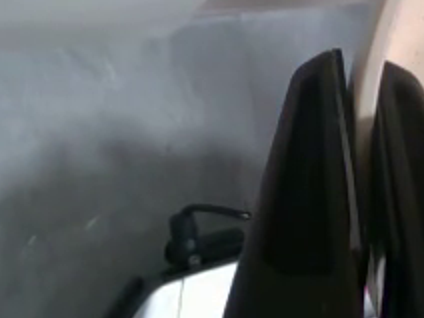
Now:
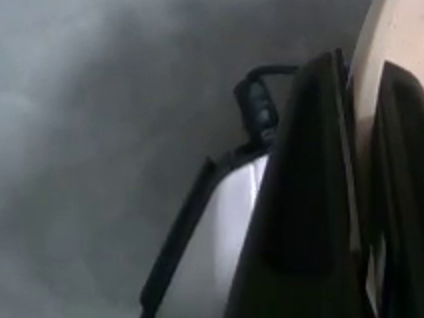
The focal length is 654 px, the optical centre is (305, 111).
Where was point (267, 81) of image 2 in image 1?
[196, 216]
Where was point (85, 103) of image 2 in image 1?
[2, 222]
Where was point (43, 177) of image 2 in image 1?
out of view
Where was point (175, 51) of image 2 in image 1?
[96, 188]
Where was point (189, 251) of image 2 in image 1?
out of view
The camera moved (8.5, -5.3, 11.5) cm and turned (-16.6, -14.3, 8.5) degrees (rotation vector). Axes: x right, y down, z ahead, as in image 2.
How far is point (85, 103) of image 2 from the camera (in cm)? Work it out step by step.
Match in image 1: (2, 222)
Lens distortion: small
With the camera's turn undone = (2, 222) rotated by (16.6, 14.3, -8.5) degrees = (190, 58)
Disparity in x = 190 − 85 = 105 px
Pixels from centre = 190 − 305 = -115 px
Depth = (focal length × move right − pixels from centre × move ahead) ÷ disparity = (654 × 8.5 − (-115) × 11.5) ÷ 105 = (5559 − (-1322.5)) ÷ 105 = 6881.5 ÷ 105 = 65.5 cm
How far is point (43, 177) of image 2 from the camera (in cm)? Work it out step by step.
Match in image 1: out of view, so can't triangulate
Estimated depth ≈ 65.9 cm
